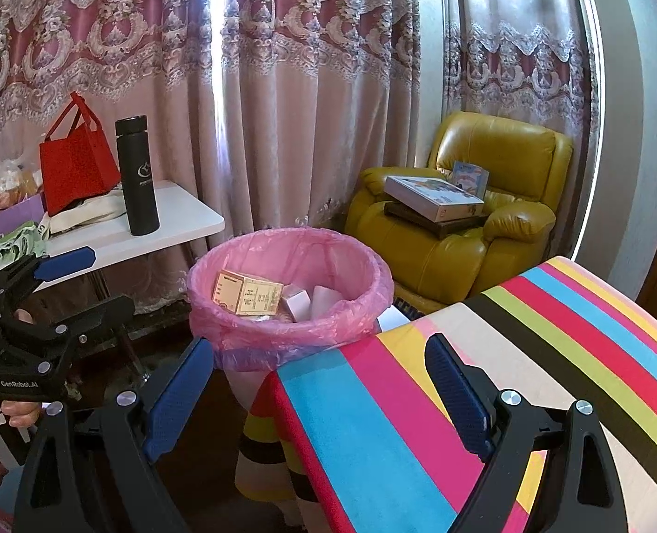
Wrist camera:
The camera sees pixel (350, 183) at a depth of 148.3 centimeters.
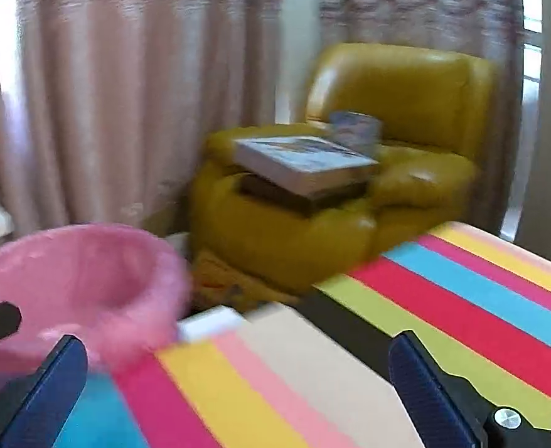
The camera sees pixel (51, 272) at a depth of 43.4 centimeters.
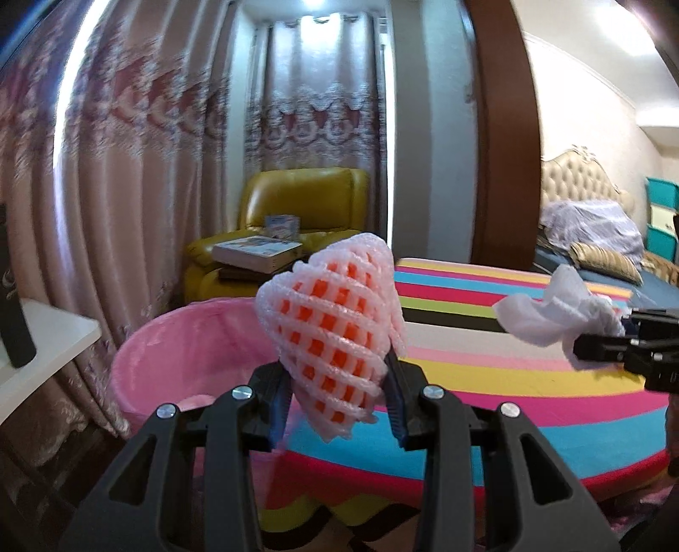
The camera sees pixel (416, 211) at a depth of 160.7 centimeters.
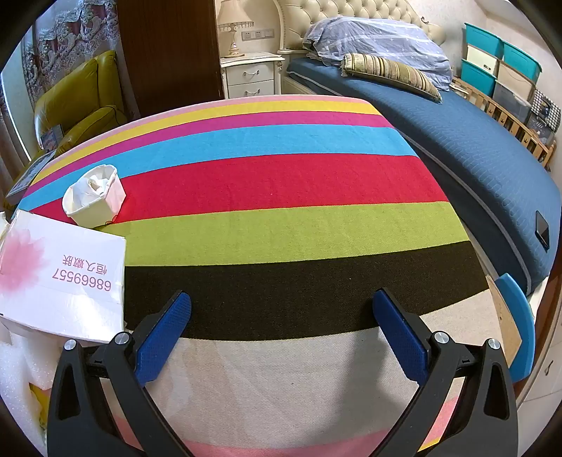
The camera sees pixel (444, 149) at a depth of 52.5 centimeters.
